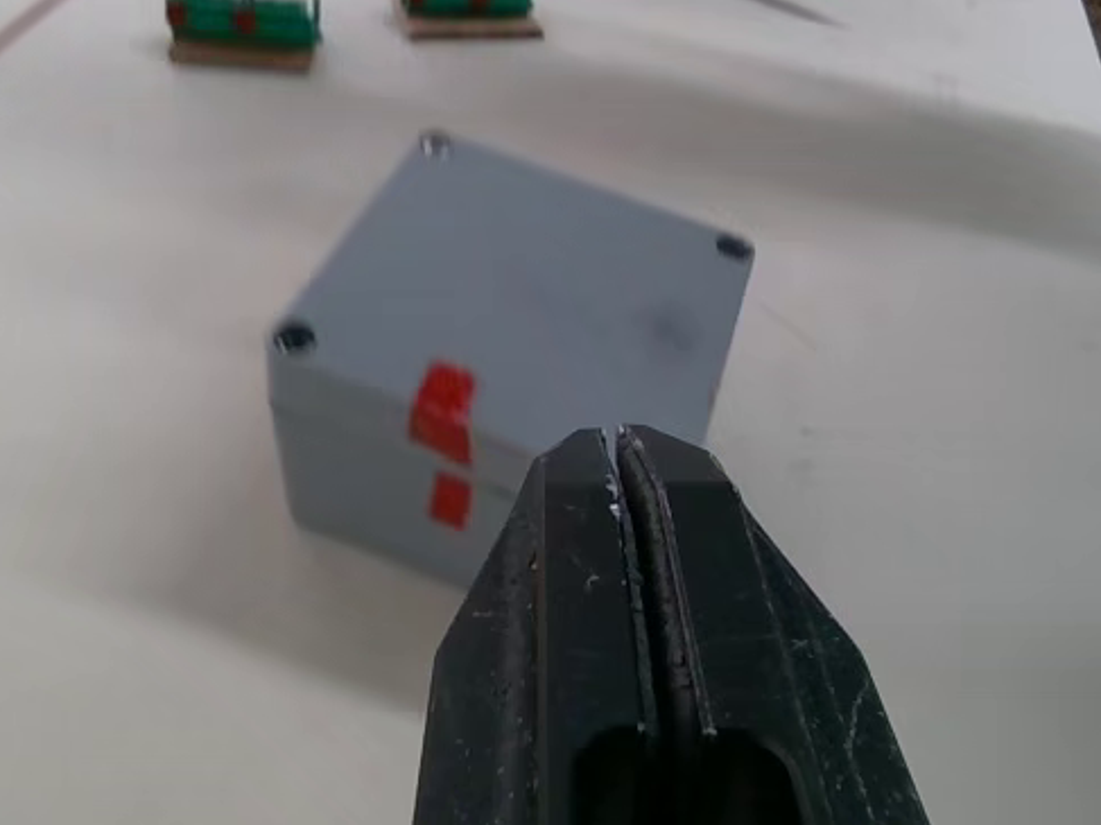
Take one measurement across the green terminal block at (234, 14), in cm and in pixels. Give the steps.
Real span ≈ 4.8 cm
Opposite edges: (165, 10), (320, 21)
Span in the image = √((320 − 165)² + (21 − 10)²) = 155 px
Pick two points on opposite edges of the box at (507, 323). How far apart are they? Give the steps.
Real span ≈ 8.7 cm
Opposite edges: (422, 567), (560, 175)
Span in the image = √((560 − 422)² + (567 − 175)²) = 416 px
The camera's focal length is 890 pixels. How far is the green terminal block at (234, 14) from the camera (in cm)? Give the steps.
Depth = focal length × real span ÷ span in the image = 890 × 4.8 ÷ 155 = 27.6 cm
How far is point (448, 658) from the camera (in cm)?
6.6
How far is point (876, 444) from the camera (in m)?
0.230
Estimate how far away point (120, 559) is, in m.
0.179
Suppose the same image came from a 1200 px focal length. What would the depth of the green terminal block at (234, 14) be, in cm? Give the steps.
Depth = focal length × real span ÷ span in the image = 1200 × 4.8 ÷ 155 = 37.2 cm
